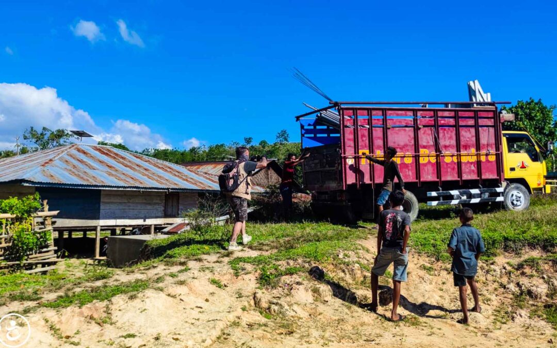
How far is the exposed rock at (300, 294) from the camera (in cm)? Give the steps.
Endpoints: (290, 293), (312, 293)
Real size: about 32.2 cm
Size in the image = 312 - 290 = 22 px
Focal length: about 400 px
Depth = focal length * real size / size in the image = 400 * 32.2 / 22 = 585.5 cm
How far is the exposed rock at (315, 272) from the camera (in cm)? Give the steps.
Endpoints: (310, 268), (324, 278)
Real size: about 28.5 cm
Size in the image = sqrt((324 - 310)^2 + (278 - 268)^2) = 17 px
Depth = focal length * real size / size in the image = 400 * 28.5 / 17 = 670.6 cm
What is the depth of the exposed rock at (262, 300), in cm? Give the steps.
Endpoints: (259, 290), (259, 309)
Real size: about 26.5 cm
Size in the image = 309 - 290 = 19 px
Depth = focal length * real size / size in the image = 400 * 26.5 / 19 = 557.9 cm
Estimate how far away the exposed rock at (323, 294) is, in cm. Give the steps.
Endpoints: (312, 292), (332, 292)
Real size: about 30.7 cm
Size in the image = 332 - 312 = 20 px
Depth = focal length * real size / size in the image = 400 * 30.7 / 20 = 614.0 cm
